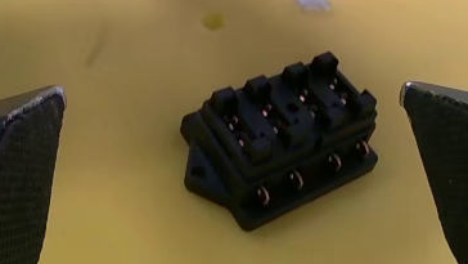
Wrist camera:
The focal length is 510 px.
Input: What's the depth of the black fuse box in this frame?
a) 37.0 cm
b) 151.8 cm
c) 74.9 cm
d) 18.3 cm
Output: d) 18.3 cm
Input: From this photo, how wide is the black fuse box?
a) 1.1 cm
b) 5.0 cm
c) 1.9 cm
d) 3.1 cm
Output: b) 5.0 cm
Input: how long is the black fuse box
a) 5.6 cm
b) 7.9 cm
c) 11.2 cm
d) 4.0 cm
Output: b) 7.9 cm
